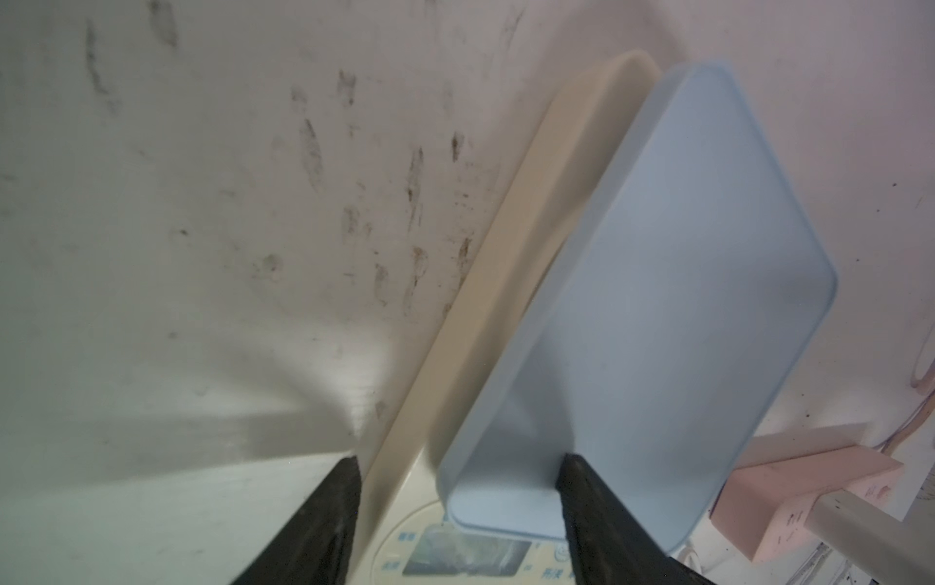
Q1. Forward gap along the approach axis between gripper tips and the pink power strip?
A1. 5.7 cm

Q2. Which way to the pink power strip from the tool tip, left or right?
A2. right

